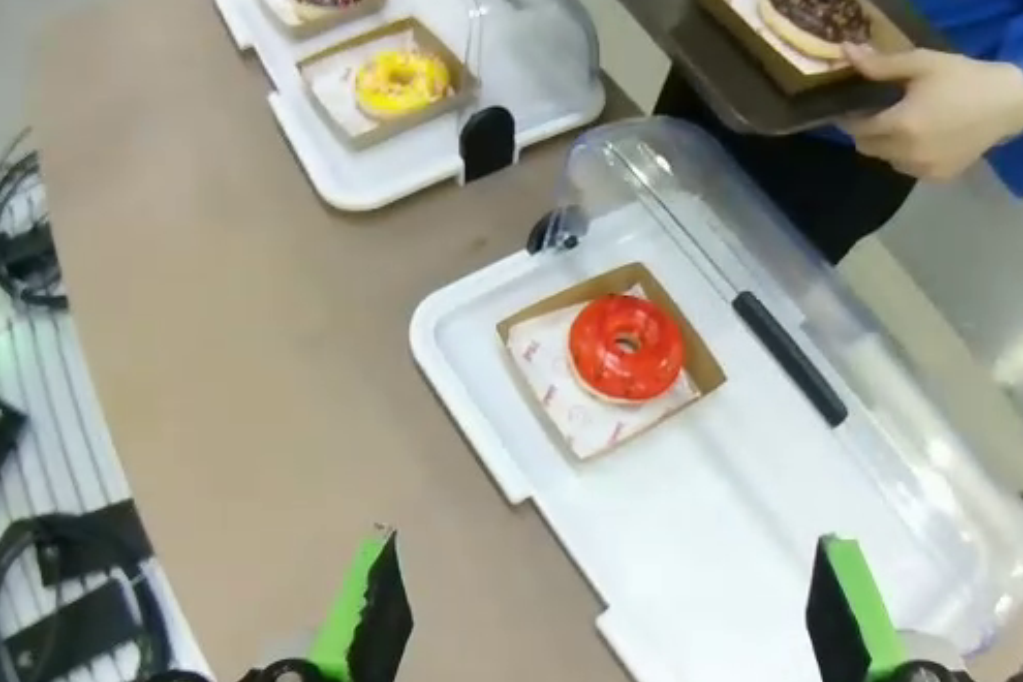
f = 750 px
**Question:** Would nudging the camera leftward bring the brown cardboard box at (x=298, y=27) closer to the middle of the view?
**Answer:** yes

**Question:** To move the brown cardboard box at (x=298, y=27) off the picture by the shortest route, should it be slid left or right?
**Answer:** left

